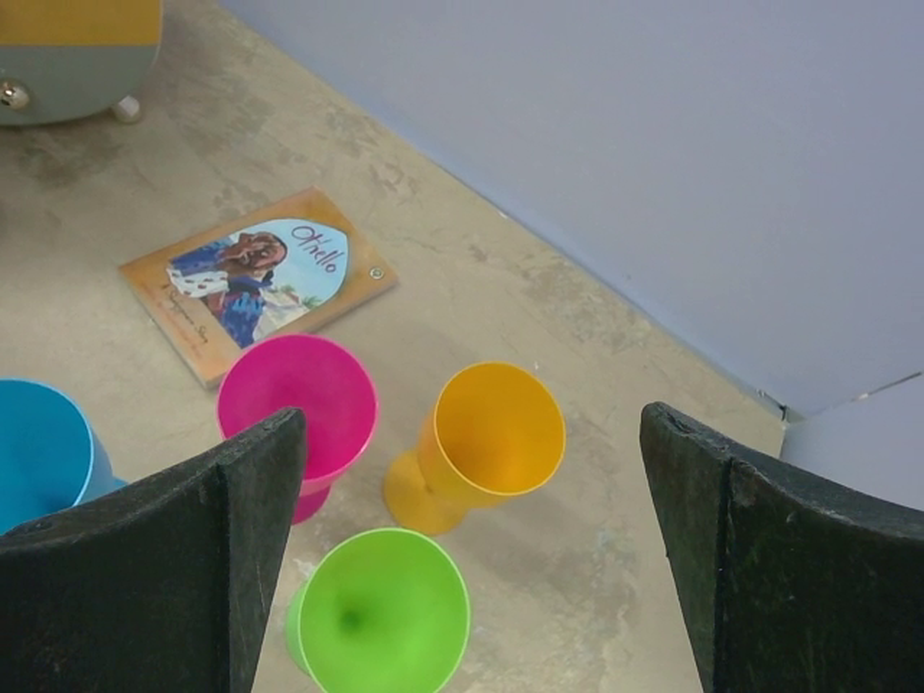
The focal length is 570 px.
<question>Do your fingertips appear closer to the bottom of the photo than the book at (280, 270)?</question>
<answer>yes</answer>
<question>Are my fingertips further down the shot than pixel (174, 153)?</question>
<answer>yes</answer>
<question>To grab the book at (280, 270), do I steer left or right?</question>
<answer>left</answer>
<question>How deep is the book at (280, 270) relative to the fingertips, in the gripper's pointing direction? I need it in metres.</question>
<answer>0.294m</answer>
